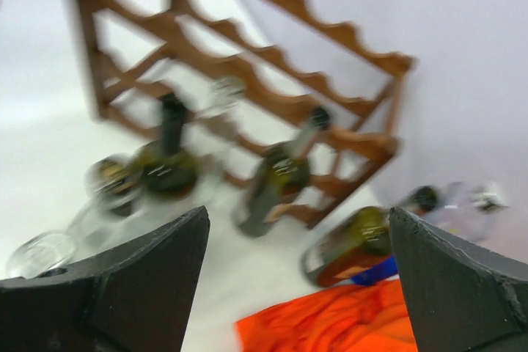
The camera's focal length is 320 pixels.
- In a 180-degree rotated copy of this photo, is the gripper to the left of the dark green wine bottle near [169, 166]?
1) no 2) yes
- 2) yes
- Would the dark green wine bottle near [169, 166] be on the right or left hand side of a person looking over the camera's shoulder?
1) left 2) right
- 1) left
